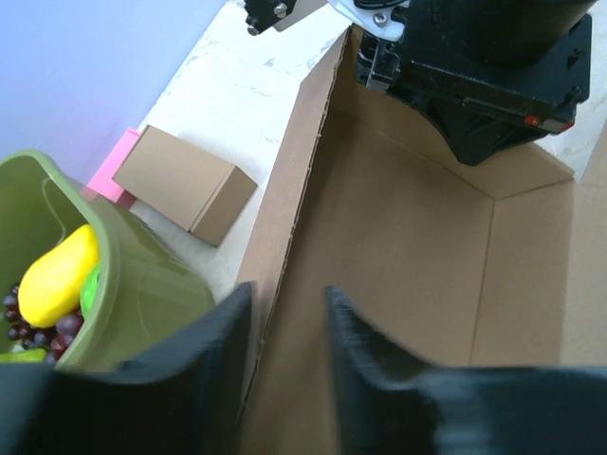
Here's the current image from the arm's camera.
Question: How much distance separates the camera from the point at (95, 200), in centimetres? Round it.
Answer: It's roughly 34 centimetres from the lens.

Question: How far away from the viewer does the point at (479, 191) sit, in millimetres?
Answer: The point at (479, 191) sits about 281 millimetres away.

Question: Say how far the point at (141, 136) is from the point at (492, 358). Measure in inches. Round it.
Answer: Around 19 inches, point to point.

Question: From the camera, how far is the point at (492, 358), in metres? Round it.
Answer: Around 0.24 metres.

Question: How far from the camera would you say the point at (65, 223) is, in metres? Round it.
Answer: The camera is 0.46 metres from the point at (65, 223).

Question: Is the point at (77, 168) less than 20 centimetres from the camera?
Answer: No

